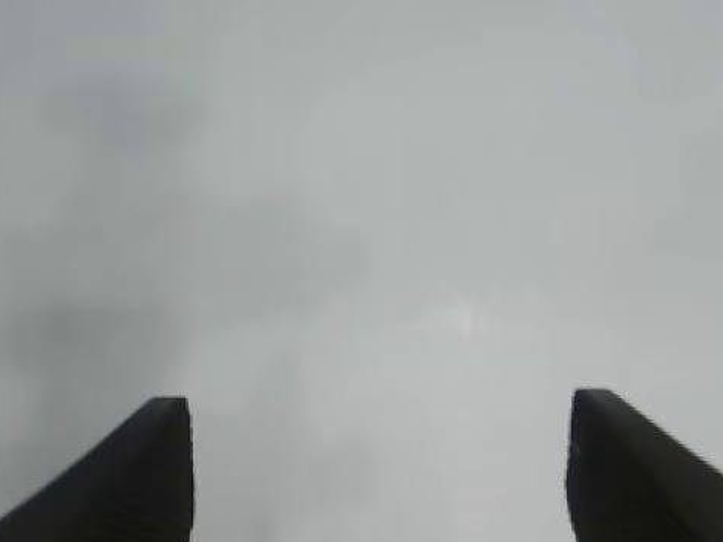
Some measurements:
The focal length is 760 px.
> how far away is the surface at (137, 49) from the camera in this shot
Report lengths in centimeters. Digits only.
50.5
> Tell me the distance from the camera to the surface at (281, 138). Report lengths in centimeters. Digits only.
46.6
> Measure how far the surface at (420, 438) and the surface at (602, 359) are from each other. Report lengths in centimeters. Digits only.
10.2
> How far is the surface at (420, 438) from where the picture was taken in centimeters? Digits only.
37.8
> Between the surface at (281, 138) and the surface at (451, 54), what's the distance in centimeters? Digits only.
12.5
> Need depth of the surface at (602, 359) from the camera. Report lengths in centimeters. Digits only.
39.2
